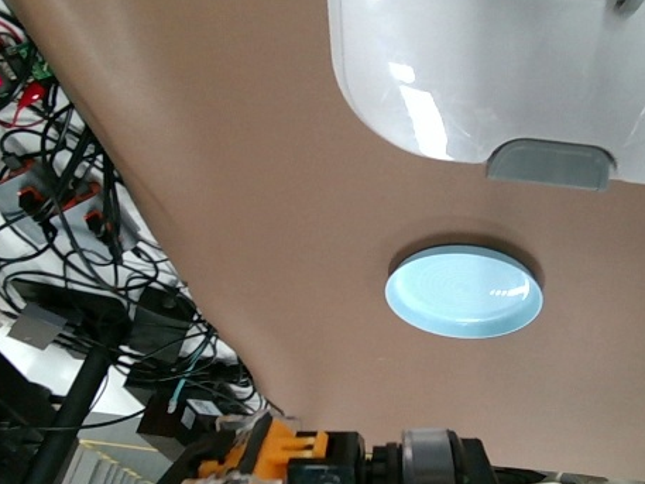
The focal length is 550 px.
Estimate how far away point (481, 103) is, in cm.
26.7
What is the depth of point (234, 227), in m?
0.639
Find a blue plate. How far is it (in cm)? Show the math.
Location: (457, 289)
Opposite edges: (386, 292), (541, 292)
Size in the image = 541 - 386 = 155 px
True size ≈ 18.3 cm
Depth = focal length × true size / size in the image = 550 × 18.3 / 155 = 64.9 cm
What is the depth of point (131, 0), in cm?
42.3
